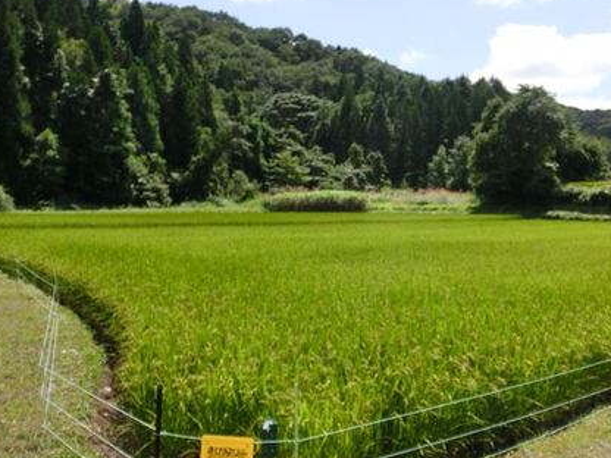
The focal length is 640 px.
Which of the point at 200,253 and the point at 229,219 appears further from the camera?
the point at 229,219

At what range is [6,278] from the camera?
13746 mm

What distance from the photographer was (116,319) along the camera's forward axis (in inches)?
336

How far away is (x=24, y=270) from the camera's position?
13715mm

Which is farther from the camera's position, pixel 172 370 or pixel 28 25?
pixel 28 25

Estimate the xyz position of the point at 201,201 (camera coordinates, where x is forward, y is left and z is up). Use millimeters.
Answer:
(55655, 8859, 2298)

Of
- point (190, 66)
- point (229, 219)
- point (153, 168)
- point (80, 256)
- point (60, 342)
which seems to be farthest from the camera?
point (190, 66)

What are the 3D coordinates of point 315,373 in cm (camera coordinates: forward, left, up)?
(552, -8, -126)

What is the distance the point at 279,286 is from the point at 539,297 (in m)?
3.92

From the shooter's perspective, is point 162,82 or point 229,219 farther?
point 162,82

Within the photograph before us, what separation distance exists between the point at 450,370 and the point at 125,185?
45.7m

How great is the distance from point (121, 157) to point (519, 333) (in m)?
45.0

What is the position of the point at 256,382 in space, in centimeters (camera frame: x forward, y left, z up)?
(518, 40, -125)

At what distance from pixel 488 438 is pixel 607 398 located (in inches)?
89.8

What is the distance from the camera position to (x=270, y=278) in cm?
1090

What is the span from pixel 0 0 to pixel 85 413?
49.1m

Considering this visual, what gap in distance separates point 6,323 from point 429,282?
650 centimetres

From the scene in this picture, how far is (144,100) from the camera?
184 feet

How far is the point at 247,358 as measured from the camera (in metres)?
5.84

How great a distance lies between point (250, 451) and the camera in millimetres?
3565

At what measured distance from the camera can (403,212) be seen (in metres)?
45.2

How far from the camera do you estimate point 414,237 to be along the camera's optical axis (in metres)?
21.9

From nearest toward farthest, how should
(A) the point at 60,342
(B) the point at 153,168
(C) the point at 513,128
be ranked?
1. (A) the point at 60,342
2. (C) the point at 513,128
3. (B) the point at 153,168
